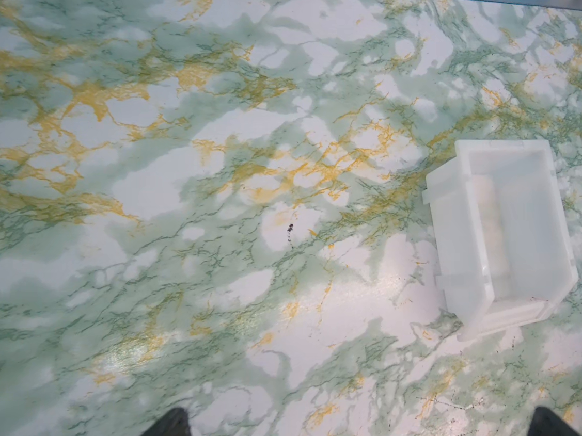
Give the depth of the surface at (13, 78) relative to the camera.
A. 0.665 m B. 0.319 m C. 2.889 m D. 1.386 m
B.
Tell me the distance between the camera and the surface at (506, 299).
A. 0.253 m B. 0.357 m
B.
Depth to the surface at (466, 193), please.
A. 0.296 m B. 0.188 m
A.
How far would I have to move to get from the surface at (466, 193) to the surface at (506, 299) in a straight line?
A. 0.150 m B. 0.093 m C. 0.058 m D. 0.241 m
A.
